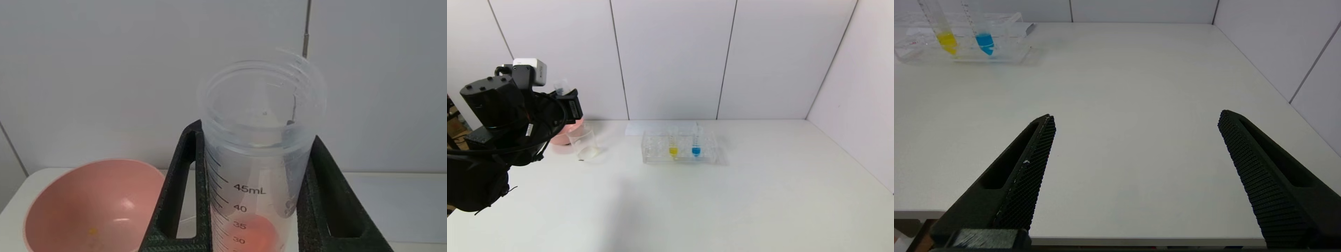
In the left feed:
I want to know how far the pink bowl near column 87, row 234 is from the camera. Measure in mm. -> 401 mm, roughly.
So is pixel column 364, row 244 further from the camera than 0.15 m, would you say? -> no
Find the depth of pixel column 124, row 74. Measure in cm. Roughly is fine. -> The camera is 42 cm from pixel column 124, row 74.
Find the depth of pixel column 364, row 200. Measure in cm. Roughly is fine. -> About 43 cm.
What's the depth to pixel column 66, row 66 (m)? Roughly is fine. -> 0.42 m from the camera.
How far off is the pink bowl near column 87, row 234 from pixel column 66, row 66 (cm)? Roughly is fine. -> My estimate is 20 cm.
